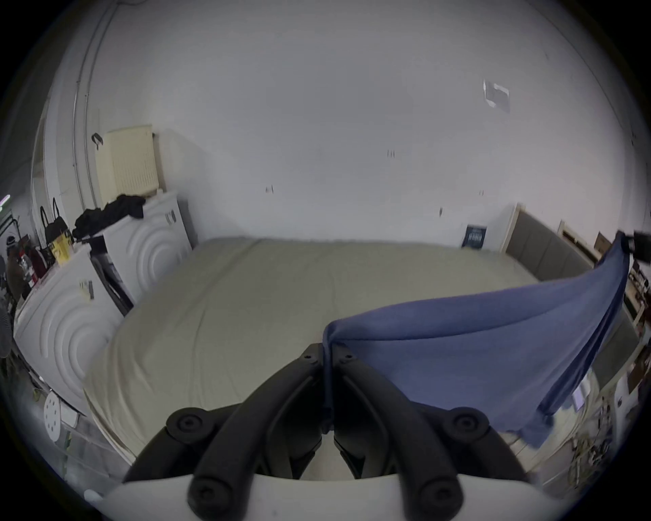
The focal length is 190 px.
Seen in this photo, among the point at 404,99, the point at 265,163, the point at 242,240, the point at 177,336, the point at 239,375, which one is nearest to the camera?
the point at 239,375

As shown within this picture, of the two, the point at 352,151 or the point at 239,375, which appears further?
the point at 352,151

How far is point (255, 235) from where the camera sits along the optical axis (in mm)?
1166

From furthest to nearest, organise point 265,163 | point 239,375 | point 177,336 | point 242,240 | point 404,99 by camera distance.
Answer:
point 242,240 → point 265,163 → point 404,99 → point 177,336 → point 239,375

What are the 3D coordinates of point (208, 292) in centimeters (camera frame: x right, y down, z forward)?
(-47.4, 12.8, 68.0)

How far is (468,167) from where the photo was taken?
0.798 meters

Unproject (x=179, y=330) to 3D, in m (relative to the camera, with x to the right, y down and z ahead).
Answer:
(-0.504, 0.240, 0.512)

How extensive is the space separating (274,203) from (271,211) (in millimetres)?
56

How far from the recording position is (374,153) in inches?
33.49

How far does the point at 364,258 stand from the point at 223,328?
0.689 m

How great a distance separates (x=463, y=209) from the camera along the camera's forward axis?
0.930 metres

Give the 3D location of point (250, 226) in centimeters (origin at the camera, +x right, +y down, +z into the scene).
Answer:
(-47.4, -21.8, 113.5)

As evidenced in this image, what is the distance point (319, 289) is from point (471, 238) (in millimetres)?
1049

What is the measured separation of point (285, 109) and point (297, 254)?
29.77 inches

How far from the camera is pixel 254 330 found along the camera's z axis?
1.826ft

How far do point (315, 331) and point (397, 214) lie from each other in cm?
78.0

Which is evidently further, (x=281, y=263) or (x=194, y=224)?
(x=194, y=224)

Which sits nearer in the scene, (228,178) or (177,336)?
(177,336)

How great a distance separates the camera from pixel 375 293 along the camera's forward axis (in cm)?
71.7

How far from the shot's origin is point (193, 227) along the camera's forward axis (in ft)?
3.862

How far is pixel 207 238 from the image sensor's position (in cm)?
121.5

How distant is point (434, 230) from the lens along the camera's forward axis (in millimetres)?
1027

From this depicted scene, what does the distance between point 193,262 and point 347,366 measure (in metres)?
1.044
